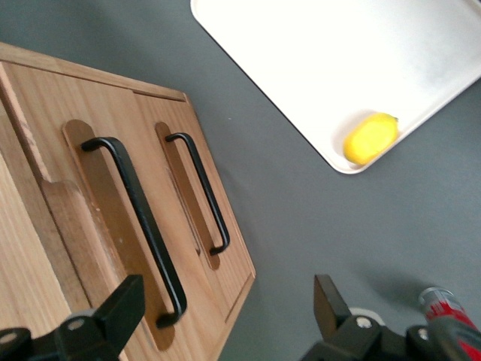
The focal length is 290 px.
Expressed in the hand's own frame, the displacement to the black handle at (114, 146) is 3.6 inches to the left, 2.8 inches up and 3.2 inches forward.
